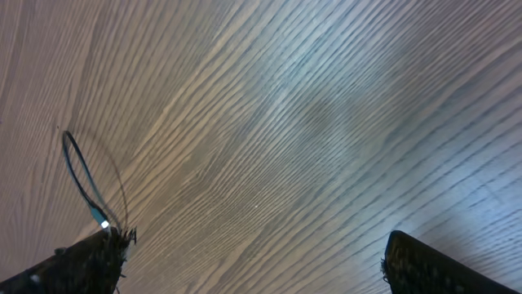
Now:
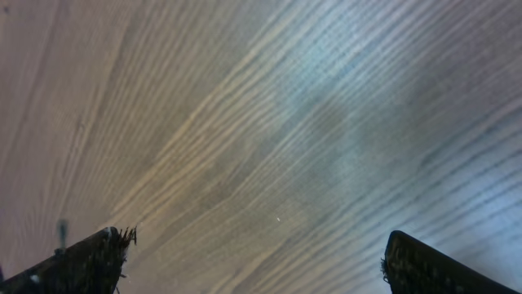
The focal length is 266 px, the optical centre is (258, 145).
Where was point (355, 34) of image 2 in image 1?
[315, 20]
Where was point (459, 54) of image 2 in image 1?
[412, 34]
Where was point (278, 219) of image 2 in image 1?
[256, 206]
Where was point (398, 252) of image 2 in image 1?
on the gripper
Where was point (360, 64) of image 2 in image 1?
[322, 49]
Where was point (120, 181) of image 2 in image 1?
[100, 181]
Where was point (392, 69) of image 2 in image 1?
[352, 52]
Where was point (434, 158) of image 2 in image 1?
[397, 136]
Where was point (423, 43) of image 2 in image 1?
[379, 25]
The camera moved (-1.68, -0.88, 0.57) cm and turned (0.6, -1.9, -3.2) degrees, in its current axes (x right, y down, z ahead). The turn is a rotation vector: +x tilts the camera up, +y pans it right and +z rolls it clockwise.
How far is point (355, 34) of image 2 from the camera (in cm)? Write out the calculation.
Same point in image 1: (315, 20)
Lens distortion: small
Without the rotation = (315, 20) rotated by (-0.6, 1.9, 3.2) degrees = (331, 26)
Parallax in x = 331 − 355 = -24 px
Pixels from centre = 331 − 258 = 73 px
Depth = (focal length × move right − pixels from centre × move ahead) / parallax = (266 × (-1.68) − 73 × 0.57) / (-24) = (-446.88 − 41.61) / (-24) = -488.49 / (-24) = 20.4 cm
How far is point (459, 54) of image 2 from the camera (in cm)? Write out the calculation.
Same point in image 1: (412, 34)
Lens distortion: small
Without the rotation = (412, 34) rotated by (-0.6, 1.9, 3.2) degrees = (429, 44)
Parallax in x = 429 − 459 = -30 px
Pixels from centre = 429 − 258 = 171 px
Depth = (focal length × move right − pixels from centre × move ahead) / parallax = (266 × (-1.68) − 171 × 0.57) / (-30) = (-446.88 − 97.47) / (-30) = -544.35 / (-30) = 18.1 cm
